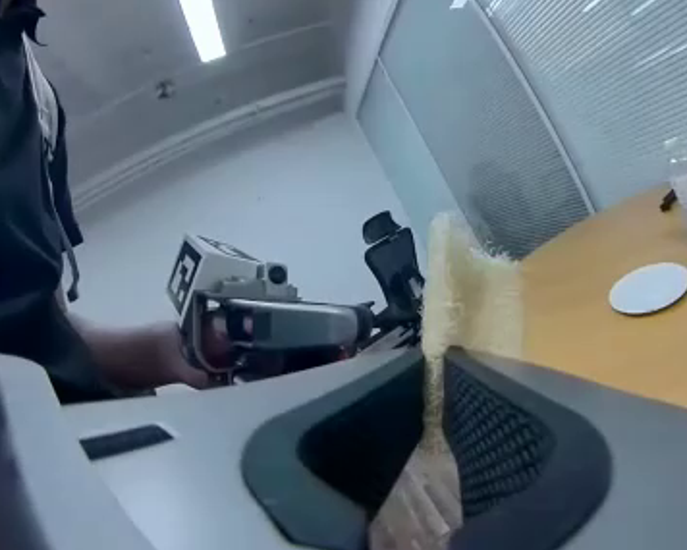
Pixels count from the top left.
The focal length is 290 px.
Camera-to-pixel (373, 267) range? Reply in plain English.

It's roughly 6.9 feet from the lens.

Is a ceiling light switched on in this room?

Yes, a ceiling light is switched on.

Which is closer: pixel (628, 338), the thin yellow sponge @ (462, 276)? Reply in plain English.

It looks like the thin yellow sponge @ (462, 276) is nearer.

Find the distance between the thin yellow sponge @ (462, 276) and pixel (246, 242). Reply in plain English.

It comes to 10.7 feet.

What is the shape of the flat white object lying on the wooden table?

Round.

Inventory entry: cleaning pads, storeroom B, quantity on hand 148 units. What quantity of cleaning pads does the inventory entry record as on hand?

148 units.

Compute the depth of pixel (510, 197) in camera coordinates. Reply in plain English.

Roughly 4.8 feet.

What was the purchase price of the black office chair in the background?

The photo cannot show that.

